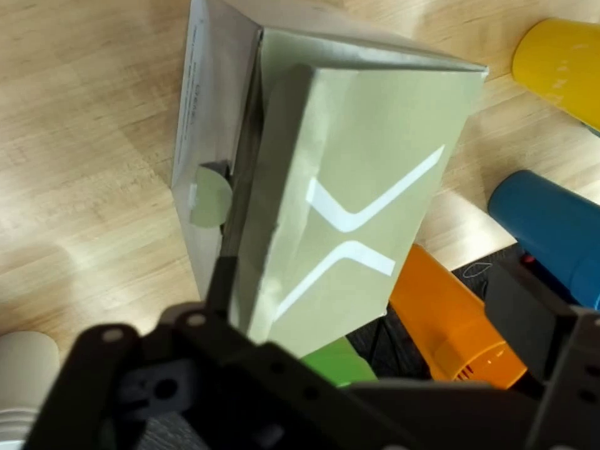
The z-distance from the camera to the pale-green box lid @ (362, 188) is 20.5 cm.
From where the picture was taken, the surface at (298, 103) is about 16.2 cm away.
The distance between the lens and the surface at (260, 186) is 18.4 cm.
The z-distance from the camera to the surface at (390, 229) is 24.1 cm.
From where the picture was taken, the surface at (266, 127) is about 17.7 cm away.
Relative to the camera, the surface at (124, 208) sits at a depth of 36.0 cm.
